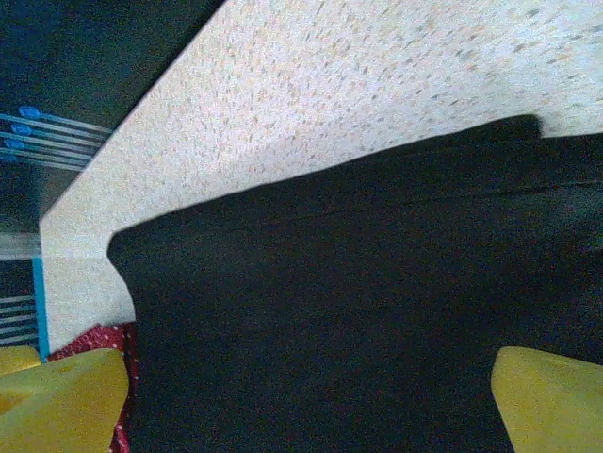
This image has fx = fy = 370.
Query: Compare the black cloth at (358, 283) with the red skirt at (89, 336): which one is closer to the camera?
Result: The black cloth is the nearer one.
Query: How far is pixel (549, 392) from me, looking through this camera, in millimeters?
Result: Close to 73 mm.
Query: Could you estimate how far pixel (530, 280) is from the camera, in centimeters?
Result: I'd say 15.5 cm.
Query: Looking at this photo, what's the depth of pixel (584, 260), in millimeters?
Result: About 142 mm.
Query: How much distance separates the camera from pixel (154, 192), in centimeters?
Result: That's 38.1 cm.
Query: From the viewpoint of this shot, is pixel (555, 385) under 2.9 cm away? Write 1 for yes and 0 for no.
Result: 0
